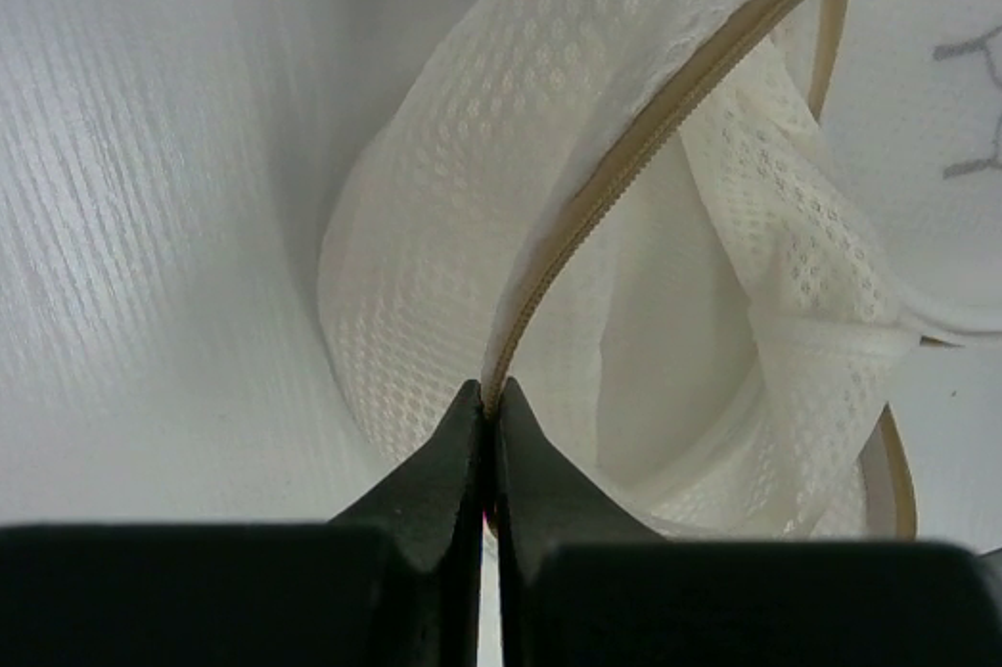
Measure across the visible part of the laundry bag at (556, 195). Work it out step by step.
Physical size ≈ 15.1 cm
Endpoints: (368, 146), (887, 283)
Size in pixels = √((887 - 368)² + (283 - 146)²) = 537 px
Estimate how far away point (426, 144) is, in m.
0.172
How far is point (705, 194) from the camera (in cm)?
22.4
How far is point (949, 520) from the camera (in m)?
0.331
